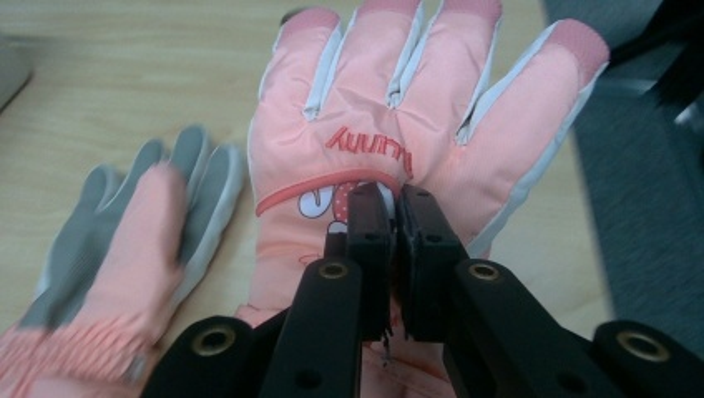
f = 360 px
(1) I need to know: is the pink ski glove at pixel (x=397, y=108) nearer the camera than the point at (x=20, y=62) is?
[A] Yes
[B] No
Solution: [A] Yes
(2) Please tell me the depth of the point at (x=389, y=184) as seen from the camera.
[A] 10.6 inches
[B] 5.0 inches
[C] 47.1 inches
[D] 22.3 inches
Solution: [B] 5.0 inches
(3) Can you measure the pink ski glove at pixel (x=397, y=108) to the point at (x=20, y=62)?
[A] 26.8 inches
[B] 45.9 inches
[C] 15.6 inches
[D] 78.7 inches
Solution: [C] 15.6 inches
